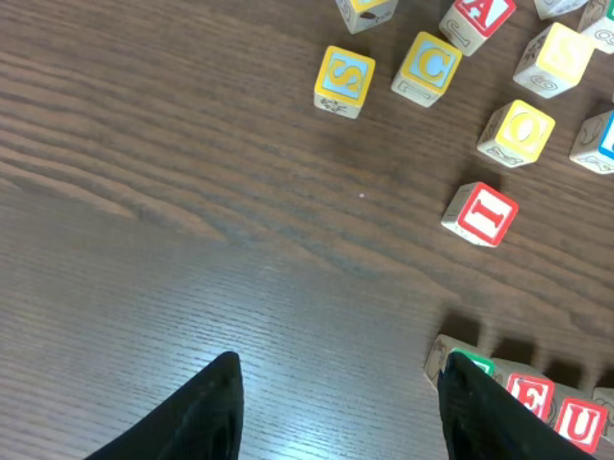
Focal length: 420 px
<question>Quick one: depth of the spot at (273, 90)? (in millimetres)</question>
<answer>272 mm</answer>
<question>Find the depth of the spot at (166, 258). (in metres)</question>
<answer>0.276 m</answer>
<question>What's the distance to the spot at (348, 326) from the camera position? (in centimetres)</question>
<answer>27.6 cm</answer>
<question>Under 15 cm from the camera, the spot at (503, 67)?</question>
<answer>No</answer>
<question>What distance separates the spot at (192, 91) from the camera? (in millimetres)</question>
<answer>273 mm</answer>
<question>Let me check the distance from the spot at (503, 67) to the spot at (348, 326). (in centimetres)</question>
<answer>20.4 cm</answer>
